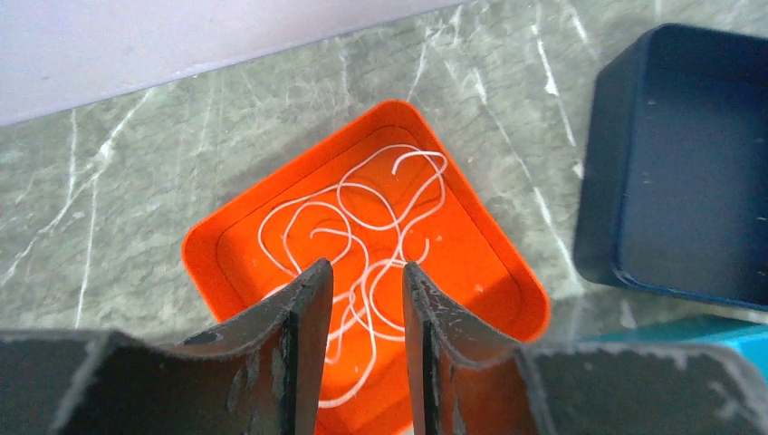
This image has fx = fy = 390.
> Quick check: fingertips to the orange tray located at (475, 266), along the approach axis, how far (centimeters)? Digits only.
8.4
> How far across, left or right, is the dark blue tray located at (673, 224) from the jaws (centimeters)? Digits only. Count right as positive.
+23.7
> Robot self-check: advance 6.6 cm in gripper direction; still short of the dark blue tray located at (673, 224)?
Yes
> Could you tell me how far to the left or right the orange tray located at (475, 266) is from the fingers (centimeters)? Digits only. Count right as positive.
+7.8
